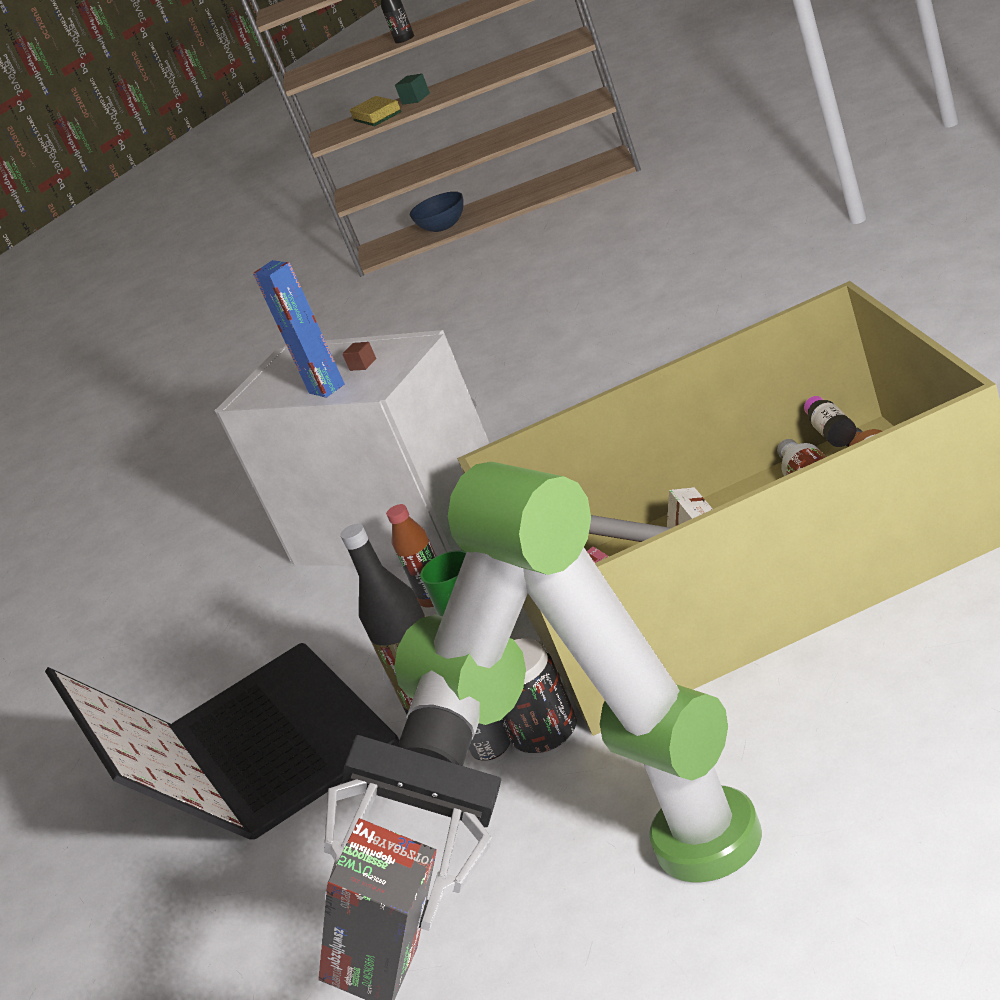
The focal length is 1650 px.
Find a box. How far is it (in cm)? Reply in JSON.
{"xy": [299, 328], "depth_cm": 234.7}
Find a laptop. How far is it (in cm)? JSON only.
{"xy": [234, 742], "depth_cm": 225.9}
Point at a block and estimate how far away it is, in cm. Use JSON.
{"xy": [359, 356], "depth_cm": 242.1}
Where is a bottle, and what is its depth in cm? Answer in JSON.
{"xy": [411, 549], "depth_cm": 234.3}
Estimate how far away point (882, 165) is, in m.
3.139
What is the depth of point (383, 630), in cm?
205.6
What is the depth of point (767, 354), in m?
2.307
